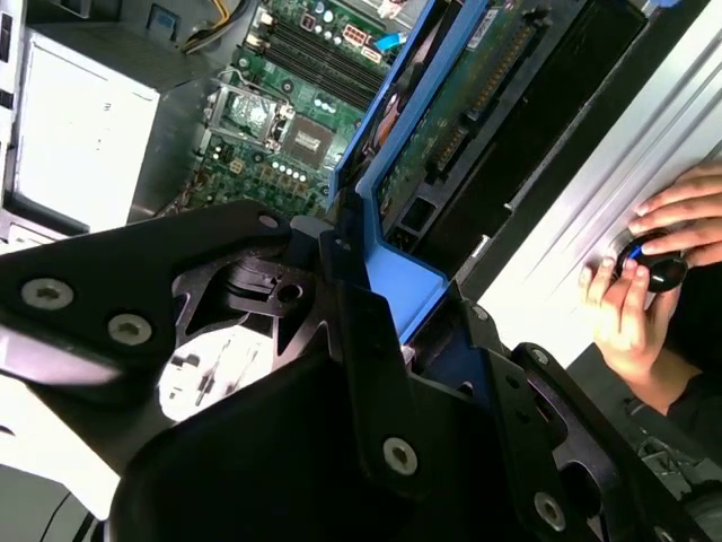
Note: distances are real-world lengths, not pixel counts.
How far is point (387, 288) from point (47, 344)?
88 millimetres

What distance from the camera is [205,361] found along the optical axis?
0.59m

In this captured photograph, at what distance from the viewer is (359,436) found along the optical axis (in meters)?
0.07

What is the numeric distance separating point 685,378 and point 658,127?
0.34 meters

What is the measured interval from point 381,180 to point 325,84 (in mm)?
285

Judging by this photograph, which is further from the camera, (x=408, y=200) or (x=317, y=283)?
(x=408, y=200)

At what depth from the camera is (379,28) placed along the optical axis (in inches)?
15.25

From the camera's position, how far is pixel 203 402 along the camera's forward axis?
1.984 feet

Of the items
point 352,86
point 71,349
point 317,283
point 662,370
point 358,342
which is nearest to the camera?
point 71,349

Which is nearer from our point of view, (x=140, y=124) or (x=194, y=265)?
(x=194, y=265)

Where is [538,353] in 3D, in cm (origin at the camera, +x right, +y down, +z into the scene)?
(5.0, 2.3, 12.3)

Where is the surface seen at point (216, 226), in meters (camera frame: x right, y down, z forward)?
(-0.031, -0.009, 0.097)

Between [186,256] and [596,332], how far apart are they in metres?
0.53

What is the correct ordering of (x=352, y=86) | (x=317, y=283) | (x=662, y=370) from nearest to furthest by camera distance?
1. (x=317, y=283)
2. (x=352, y=86)
3. (x=662, y=370)

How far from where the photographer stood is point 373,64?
0.39m

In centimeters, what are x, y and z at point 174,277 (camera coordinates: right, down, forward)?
(-3.3, 0.1, 8.0)

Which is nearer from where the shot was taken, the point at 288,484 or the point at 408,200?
the point at 288,484

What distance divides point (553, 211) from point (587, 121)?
22.6cm

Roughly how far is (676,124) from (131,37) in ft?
1.64

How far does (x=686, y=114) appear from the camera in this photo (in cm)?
42.8

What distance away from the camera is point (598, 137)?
272 mm

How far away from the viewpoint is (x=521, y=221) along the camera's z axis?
0.30 meters

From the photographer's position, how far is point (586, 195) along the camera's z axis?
0.47 meters
